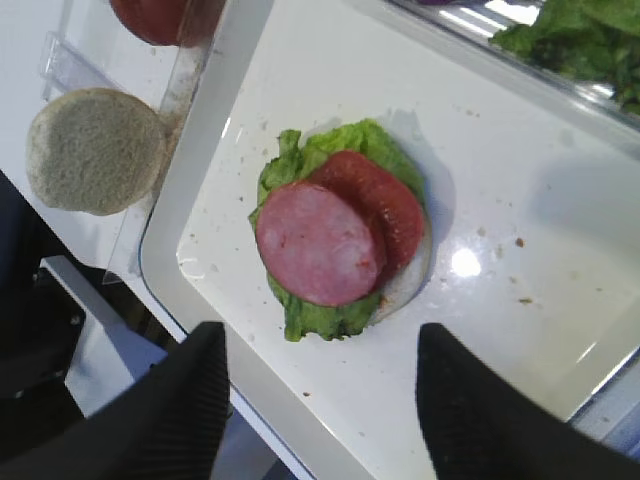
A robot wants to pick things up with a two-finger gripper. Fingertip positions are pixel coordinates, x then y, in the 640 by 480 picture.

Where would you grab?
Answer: [[556, 374], [614, 421]]

